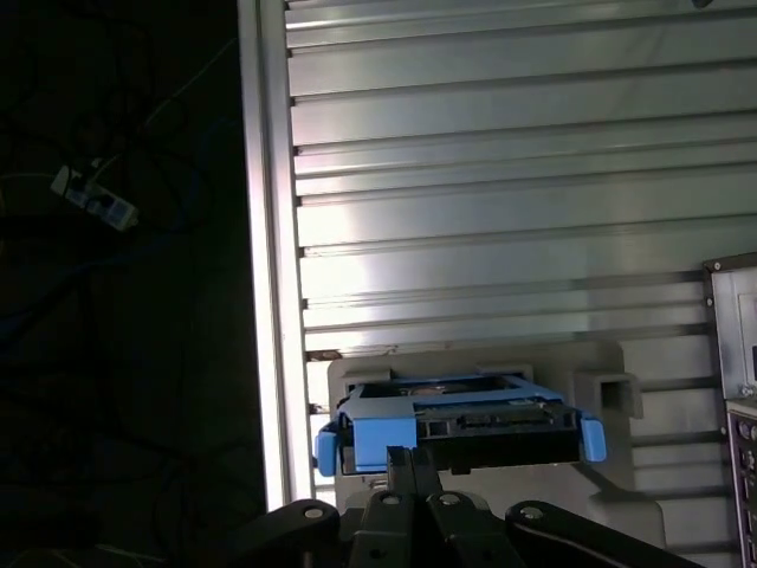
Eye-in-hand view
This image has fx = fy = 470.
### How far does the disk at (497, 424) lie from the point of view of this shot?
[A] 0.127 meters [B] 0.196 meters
[B] 0.196 meters

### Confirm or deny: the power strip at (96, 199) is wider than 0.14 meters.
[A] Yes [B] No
[B] No

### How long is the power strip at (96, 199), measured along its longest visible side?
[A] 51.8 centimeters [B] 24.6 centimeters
[B] 24.6 centimeters

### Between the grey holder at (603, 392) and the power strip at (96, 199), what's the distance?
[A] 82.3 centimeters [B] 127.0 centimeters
[B] 127.0 centimeters

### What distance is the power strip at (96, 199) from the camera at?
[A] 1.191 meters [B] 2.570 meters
[A] 1.191 meters

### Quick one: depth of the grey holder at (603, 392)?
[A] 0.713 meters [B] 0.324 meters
[B] 0.324 meters

